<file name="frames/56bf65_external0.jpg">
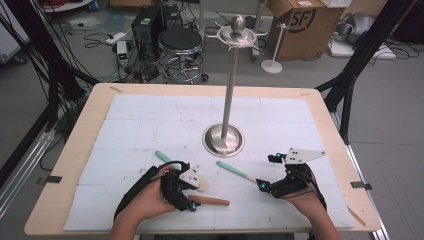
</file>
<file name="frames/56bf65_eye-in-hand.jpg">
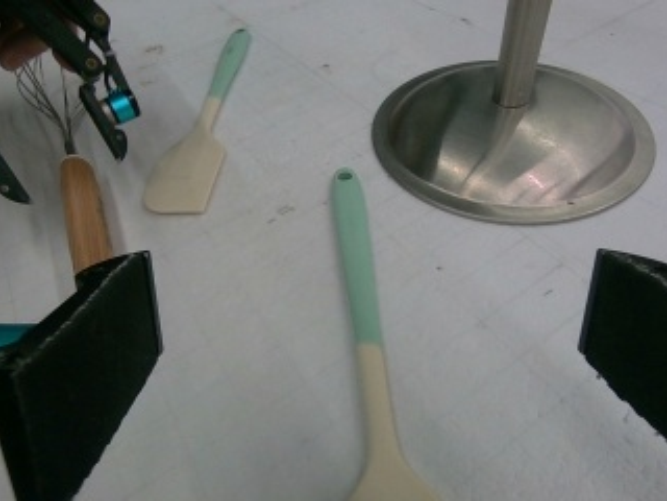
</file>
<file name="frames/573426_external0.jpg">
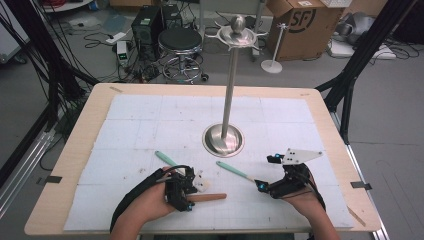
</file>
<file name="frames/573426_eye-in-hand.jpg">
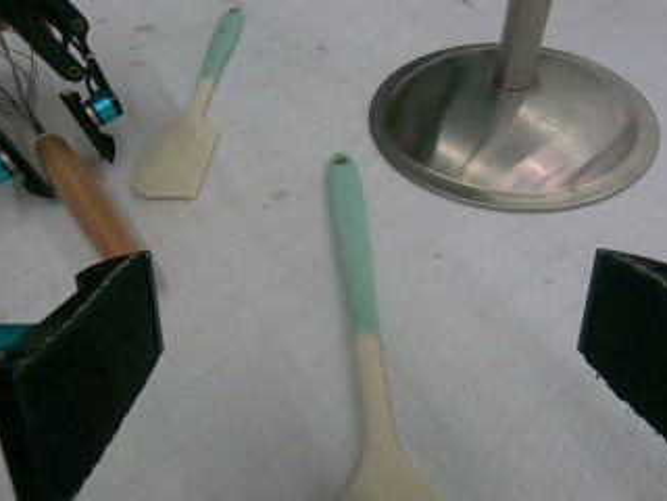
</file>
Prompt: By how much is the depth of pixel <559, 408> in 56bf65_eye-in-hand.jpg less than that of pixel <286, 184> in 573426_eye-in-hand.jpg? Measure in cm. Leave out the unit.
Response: 7.4

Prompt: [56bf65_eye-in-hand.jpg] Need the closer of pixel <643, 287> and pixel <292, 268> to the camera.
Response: pixel <643, 287>

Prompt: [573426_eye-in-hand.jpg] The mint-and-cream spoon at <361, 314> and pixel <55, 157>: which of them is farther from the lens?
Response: pixel <55, 157>

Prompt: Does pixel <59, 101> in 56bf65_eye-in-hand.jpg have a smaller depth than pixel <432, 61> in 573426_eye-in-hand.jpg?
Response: Nope.

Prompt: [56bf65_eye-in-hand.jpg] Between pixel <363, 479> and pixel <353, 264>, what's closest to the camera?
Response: pixel <363, 479>

